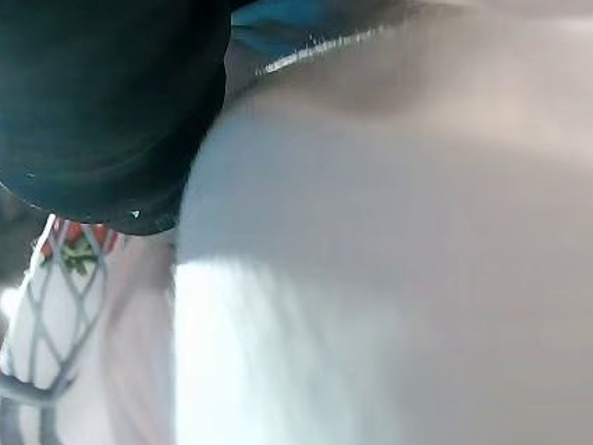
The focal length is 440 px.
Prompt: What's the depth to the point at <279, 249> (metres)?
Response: 0.086 m

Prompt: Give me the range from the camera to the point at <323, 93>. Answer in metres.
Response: 0.088 m

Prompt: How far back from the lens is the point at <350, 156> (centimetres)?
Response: 8.2 cm

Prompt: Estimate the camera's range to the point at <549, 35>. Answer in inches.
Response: 3.4 in

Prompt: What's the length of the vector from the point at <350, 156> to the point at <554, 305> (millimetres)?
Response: 53 mm

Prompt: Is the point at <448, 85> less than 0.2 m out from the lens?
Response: yes

